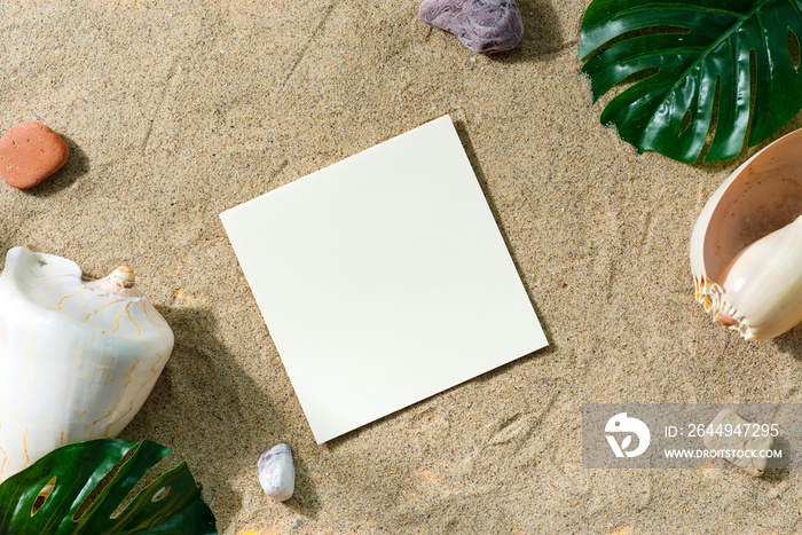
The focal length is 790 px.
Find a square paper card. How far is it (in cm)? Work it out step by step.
Position in the image: (383, 278)
Endpoints: (380, 416), (387, 141)
Size in the image = √((387 - 380)² + (416 - 141)²) = 275 px
Real size ≈ 14.6 cm
Depth = focal length · real size / size in the image = 790 · 14.6 / 275 = 41.9 cm
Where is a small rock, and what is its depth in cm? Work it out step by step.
Position in the image: (739, 441)
Endpoints: (713, 418), (764, 465)
Size in the image = √((764 - 713)² + (465 - 418)²) = 69 px
Real size ≈ 3.6 cm
Depth = focal length · real size / size in the image = 790 · 3.6 / 69 = 41.2 cm
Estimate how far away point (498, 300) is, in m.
0.421
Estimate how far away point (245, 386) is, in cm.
42.0
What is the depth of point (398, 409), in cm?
42.0
